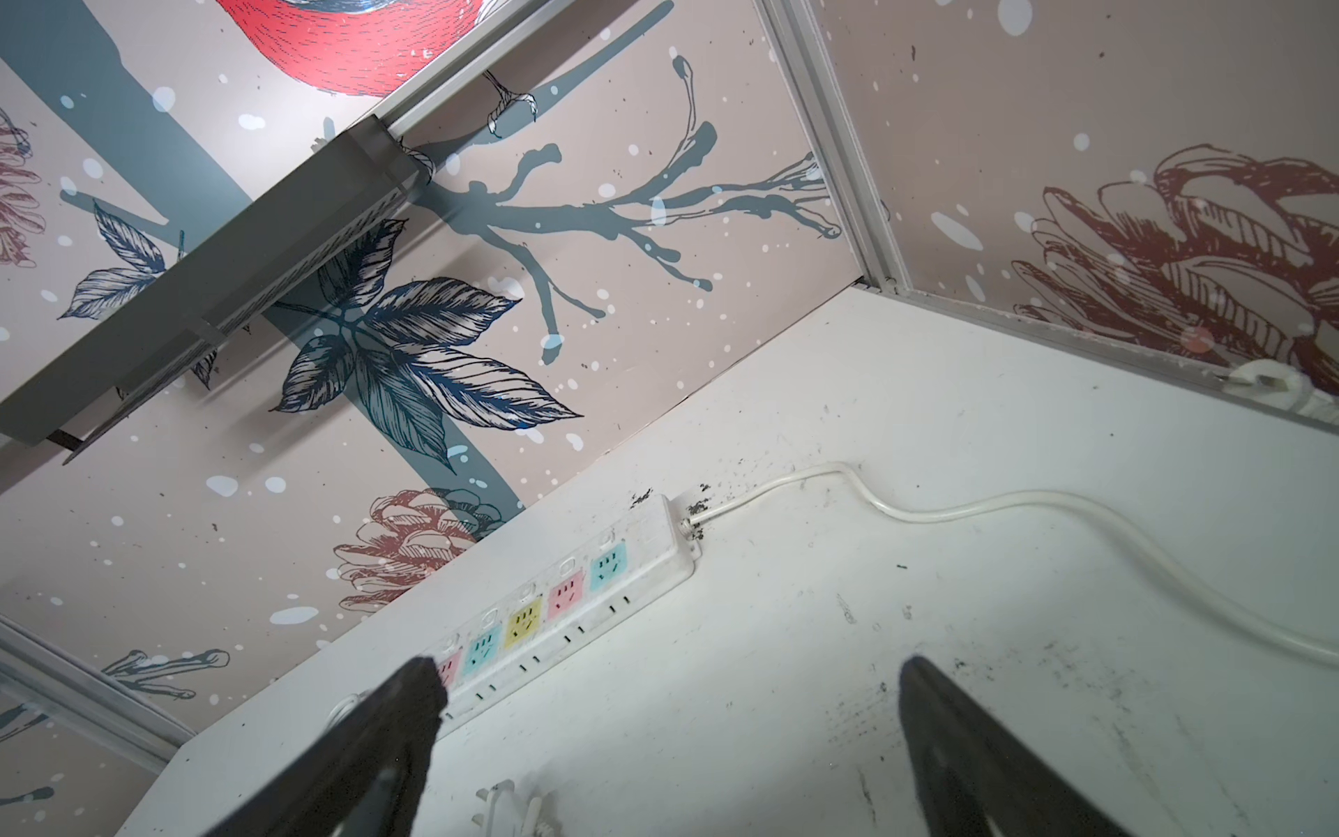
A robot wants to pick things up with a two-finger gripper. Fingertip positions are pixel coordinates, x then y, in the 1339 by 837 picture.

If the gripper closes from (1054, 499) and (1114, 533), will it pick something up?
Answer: No

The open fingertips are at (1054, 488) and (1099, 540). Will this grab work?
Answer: No

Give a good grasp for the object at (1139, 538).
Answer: [[1061, 536], [1103, 495]]

